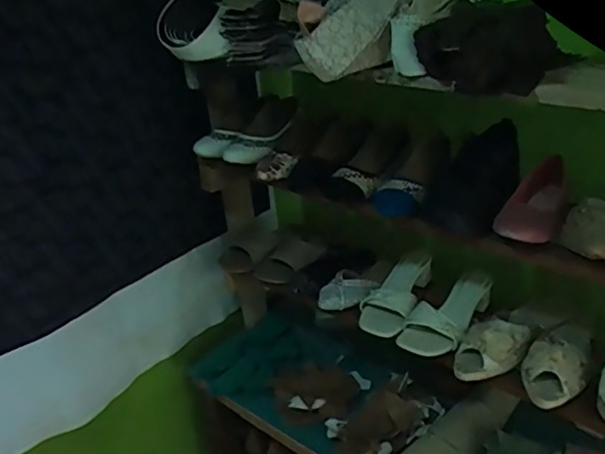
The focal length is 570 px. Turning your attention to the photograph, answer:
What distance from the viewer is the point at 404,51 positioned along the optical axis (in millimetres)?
761

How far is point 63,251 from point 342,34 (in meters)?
0.645

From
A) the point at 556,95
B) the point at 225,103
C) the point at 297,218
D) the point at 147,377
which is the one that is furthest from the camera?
the point at 297,218

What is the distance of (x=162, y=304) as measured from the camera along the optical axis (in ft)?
4.182

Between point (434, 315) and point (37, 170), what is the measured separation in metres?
0.711

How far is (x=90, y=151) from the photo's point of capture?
1017 mm

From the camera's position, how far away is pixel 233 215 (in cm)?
128.6

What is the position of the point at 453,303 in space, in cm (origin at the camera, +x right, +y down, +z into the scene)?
(26.4, 13.4, 99.6)

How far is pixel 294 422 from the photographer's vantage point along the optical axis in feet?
3.771

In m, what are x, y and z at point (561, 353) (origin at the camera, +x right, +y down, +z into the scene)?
(0.381, 0.187, 0.835)

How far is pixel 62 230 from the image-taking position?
102.6cm

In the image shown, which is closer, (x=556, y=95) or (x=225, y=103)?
(x=556, y=95)

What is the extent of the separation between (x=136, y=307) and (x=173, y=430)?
1.058 feet

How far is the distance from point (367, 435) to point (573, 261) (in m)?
0.525

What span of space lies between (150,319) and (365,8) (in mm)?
806

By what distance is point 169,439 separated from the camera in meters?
1.313

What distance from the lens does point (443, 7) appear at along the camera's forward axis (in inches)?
33.10

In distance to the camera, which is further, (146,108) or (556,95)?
(146,108)

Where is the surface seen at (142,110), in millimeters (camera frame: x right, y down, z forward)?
(-288, -209, 1024)

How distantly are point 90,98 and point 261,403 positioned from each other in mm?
687

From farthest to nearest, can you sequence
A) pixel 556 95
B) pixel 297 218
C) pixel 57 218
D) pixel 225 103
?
pixel 297 218, pixel 225 103, pixel 57 218, pixel 556 95

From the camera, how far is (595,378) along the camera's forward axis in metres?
0.841

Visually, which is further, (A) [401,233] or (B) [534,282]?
(A) [401,233]
